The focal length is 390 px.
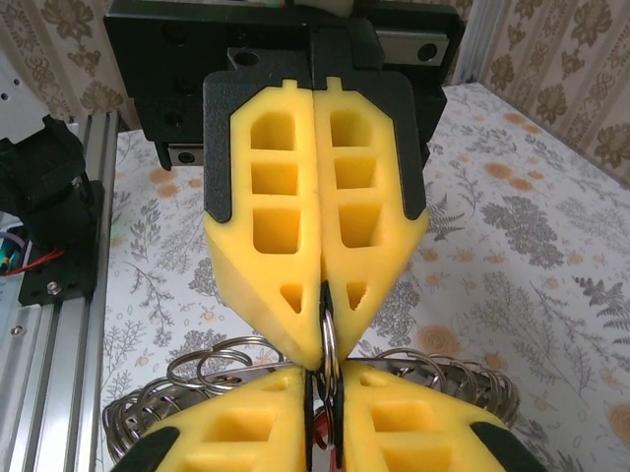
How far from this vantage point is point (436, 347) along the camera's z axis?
0.371 metres

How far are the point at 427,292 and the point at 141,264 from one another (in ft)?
1.063

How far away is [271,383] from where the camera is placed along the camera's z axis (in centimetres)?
7.8

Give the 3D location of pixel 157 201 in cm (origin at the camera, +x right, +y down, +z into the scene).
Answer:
(-21.6, -4.7, 51.7)

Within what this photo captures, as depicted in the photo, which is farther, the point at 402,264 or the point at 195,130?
the point at 195,130

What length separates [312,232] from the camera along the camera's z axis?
0.084m

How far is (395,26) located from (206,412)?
0.119 meters

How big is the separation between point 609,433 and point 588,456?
32mm

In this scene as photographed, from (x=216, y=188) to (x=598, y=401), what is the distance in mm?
401

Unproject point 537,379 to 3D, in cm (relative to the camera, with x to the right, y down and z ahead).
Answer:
(20.2, 13.2, 34.9)

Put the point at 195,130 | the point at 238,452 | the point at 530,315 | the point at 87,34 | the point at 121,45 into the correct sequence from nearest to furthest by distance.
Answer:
the point at 238,452 → the point at 121,45 → the point at 195,130 → the point at 530,315 → the point at 87,34

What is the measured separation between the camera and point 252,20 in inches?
4.04

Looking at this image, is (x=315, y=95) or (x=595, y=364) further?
(x=595, y=364)

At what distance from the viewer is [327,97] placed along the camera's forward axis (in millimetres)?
94

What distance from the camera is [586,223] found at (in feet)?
1.632

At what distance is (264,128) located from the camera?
3.65 inches

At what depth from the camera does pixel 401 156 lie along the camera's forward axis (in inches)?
3.64
